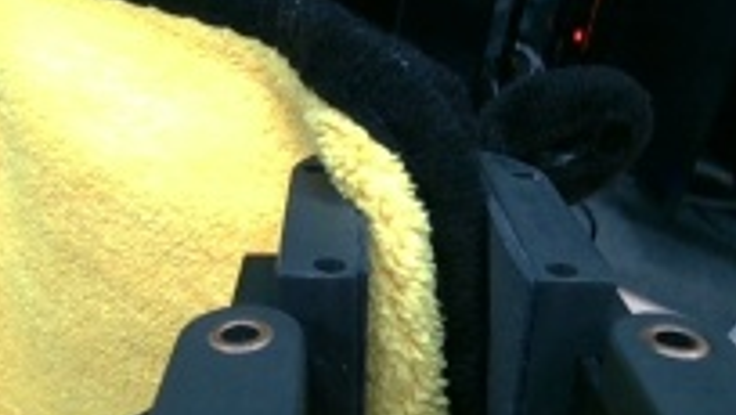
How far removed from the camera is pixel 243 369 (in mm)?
65

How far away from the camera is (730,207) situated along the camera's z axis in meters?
1.913

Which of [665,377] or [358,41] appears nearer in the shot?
[665,377]

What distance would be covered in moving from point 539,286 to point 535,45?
1964 millimetres

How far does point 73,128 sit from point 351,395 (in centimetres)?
8.0

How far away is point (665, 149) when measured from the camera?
5.401 feet

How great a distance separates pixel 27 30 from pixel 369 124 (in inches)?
3.66

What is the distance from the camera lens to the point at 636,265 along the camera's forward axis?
169.9 cm

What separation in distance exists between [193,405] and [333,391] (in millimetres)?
21

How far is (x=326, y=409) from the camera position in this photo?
7.9 centimetres

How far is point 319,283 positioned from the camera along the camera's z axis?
76mm

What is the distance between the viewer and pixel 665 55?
1.644 meters

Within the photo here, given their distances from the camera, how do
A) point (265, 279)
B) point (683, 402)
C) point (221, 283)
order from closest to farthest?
point (683, 402) → point (265, 279) → point (221, 283)

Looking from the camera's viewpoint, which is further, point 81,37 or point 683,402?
point 81,37

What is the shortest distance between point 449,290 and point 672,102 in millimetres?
1663

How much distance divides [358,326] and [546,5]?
6.390 feet

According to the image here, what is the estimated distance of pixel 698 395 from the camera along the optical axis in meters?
0.064

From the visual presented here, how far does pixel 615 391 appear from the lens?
0.227 feet

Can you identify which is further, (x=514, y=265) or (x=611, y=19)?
(x=611, y=19)

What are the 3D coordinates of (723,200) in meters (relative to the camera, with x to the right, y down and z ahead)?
(0.875, -0.018, 1.951)

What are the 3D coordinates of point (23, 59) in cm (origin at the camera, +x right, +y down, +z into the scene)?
(-6.7, -2.9, 14.9)

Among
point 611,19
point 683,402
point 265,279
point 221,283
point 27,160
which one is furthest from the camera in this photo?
point 611,19

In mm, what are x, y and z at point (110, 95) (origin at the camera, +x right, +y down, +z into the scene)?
(-44, -19, 132)
